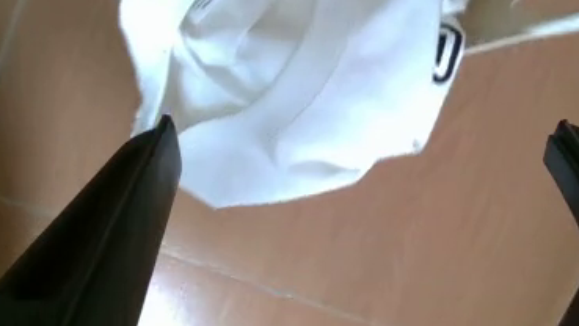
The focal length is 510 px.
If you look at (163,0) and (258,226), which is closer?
(163,0)

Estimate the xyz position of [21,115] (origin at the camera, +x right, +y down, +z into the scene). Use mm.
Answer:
(-304, -55, 609)

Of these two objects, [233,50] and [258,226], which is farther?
[258,226]

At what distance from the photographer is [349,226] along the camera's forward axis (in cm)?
66.6

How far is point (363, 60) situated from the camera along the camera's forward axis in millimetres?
271

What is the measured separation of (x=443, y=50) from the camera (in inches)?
10.81

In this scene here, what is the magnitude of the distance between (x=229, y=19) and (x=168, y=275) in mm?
450

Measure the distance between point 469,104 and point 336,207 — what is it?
0.216m

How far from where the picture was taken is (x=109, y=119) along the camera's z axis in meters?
0.616

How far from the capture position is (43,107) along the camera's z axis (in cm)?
60.9

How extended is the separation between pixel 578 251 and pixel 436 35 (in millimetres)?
574

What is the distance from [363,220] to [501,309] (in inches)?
9.80

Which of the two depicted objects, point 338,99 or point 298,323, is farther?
point 298,323

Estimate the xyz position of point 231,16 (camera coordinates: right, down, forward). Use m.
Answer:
(-0.031, -0.081, 0.285)

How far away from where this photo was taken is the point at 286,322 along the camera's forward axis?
684 mm

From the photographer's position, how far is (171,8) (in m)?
0.281

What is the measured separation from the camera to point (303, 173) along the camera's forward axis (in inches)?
12.46

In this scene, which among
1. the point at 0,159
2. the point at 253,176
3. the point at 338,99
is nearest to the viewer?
the point at 338,99

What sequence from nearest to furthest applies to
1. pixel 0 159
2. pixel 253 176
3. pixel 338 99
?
pixel 338 99 → pixel 253 176 → pixel 0 159

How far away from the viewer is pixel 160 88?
1.036 ft

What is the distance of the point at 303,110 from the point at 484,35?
0.116 metres

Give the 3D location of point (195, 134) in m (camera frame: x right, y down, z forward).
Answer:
(-0.059, -0.019, 0.334)

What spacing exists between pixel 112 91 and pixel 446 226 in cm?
45.2
